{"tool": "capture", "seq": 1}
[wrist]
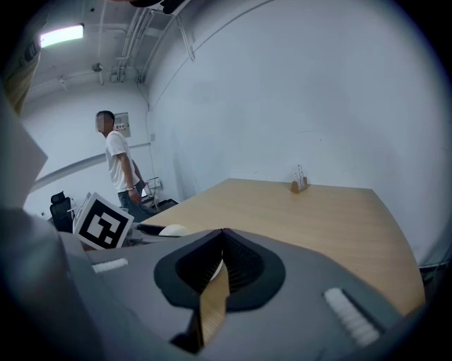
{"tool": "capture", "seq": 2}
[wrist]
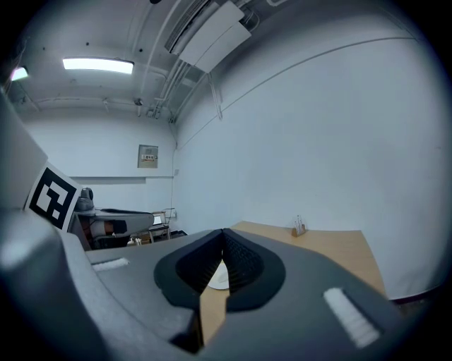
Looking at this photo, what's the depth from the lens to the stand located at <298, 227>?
579mm
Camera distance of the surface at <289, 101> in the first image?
441mm
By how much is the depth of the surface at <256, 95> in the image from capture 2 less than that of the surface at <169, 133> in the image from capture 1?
468mm
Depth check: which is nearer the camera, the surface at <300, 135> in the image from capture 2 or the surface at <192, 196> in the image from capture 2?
The surface at <300, 135> in the image from capture 2
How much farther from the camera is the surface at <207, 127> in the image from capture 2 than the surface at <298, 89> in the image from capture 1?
1054mm
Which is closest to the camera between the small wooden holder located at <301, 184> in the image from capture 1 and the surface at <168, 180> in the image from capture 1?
The small wooden holder located at <301, 184> in the image from capture 1
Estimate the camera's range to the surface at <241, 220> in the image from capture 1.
379mm
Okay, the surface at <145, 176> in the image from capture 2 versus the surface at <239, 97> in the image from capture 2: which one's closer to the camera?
The surface at <239, 97> in the image from capture 2
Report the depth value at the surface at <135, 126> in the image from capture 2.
1735mm
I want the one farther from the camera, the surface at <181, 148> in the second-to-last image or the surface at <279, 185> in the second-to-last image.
The surface at <181, 148> in the second-to-last image
